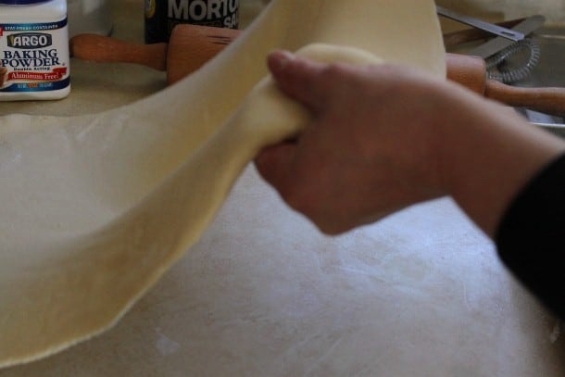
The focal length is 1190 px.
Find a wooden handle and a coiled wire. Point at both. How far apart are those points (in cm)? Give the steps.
Wooden handle: at (118, 51), depth: about 136.9 cm
Coiled wire: at (509, 52), depth: about 146.8 cm
Difference across the image: about 46.9 cm
Depth difference = 146.8 - 136.9 = 9.9 cm
Straight-line distance = sqrt(difference across the image^2 + depth difference^2) = sqrt(46.9^2 + 9.9^2) = 47.9 cm
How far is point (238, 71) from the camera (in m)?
1.126
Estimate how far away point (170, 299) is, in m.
1.095
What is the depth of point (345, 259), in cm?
114.7
